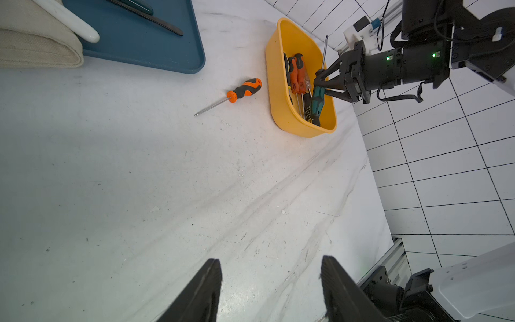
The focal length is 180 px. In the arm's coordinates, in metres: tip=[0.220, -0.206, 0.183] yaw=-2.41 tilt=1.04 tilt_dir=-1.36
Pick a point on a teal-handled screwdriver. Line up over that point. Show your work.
Teal-handled screwdriver: at (316, 102)
Spot straight below the gripper: (176, 250)
Error right in the image ≈ 0.216 m
Error up in the image ≈ 0.262 m
Image right, in the arm's axes = (cos(yaw), sin(yaw)) = (cos(-2.41), sin(-2.41)) = (-0.744, -0.668)
Image up, in the arm's axes = (-sin(yaw), cos(yaw)) = (0.668, -0.744)
Move = error right * image right + error up * image up = 0.216 * (-0.744, -0.668) + 0.262 * (0.668, -0.744) = (0.014, -0.339) m
New position = tip + move = (0.220, -0.206) + (0.014, -0.339) = (0.234, -0.545) m
Length of the move = sqrt(0.014^2 + (-0.339)^2) = 0.339 m
Lined up before the move (within 0.02 m)? 0.339 >= 0.02, so no
